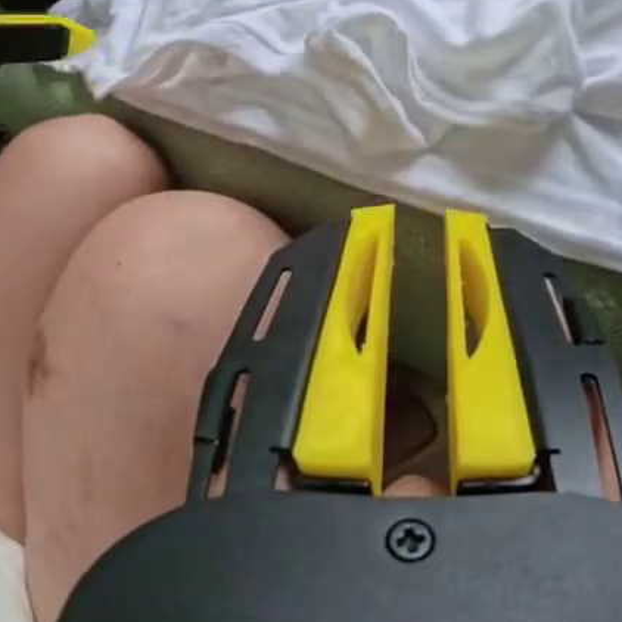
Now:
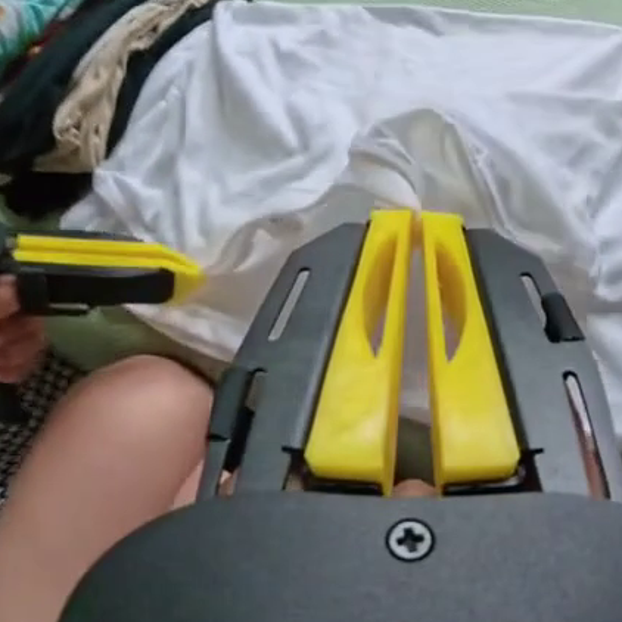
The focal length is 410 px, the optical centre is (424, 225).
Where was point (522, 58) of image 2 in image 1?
out of view
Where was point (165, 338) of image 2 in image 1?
[124, 104]
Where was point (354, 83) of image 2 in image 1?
out of view
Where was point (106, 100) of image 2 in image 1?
out of view
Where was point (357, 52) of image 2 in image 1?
out of view
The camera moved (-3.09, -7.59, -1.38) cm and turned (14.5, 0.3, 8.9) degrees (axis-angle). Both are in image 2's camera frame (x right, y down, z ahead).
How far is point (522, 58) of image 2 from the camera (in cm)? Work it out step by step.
In image 1: out of view, so can't triangulate
Depth by eye ≈ 36.3 cm
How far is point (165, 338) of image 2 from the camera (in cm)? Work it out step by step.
In image 1: (124, 104)
Lens distortion: too large to triangulate
Depth by eye ≈ 27.2 cm
